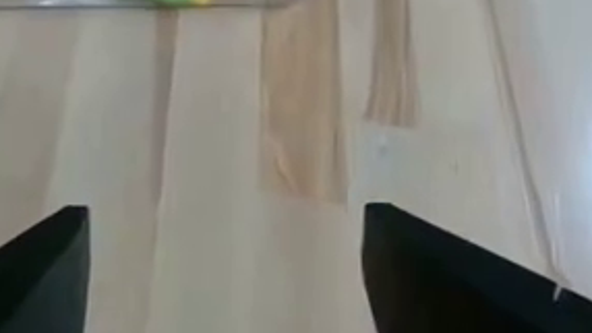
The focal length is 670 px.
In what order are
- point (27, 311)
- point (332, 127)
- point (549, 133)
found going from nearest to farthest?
1. point (27, 311)
2. point (332, 127)
3. point (549, 133)

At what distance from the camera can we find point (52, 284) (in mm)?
80

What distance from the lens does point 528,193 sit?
0.361 metres

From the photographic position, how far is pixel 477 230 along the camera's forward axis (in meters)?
0.338

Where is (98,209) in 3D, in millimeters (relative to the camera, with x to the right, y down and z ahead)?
(-82, 18, 272)

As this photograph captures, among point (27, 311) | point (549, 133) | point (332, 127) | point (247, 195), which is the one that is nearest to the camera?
point (27, 311)

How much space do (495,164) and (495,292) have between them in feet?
0.960

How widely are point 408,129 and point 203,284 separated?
13.8 cm

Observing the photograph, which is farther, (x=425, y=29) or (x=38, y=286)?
(x=425, y=29)

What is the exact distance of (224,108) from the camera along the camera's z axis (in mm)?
317

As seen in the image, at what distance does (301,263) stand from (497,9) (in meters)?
0.216

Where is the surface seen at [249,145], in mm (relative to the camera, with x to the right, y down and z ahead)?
(-22, -10, 314)

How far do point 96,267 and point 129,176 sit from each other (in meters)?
0.043

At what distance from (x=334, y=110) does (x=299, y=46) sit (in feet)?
0.130

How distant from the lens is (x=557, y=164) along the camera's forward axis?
0.377m

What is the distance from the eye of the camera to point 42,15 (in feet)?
0.998

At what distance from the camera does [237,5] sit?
34.6 cm

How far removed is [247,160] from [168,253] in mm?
59

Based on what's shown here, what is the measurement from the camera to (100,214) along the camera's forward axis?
272 millimetres

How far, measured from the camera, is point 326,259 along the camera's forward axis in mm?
302

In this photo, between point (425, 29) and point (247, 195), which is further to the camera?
point (425, 29)

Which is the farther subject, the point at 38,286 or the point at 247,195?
the point at 247,195

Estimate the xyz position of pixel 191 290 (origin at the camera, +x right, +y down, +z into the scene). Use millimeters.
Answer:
(-43, 50, 273)
